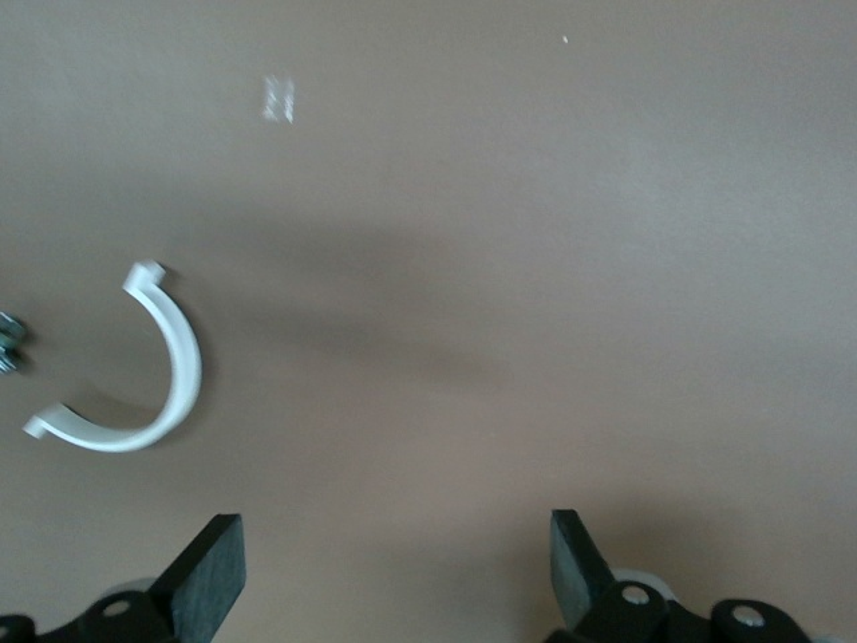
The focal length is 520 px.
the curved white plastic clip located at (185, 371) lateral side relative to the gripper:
left
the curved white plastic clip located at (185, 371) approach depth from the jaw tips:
27.3 cm
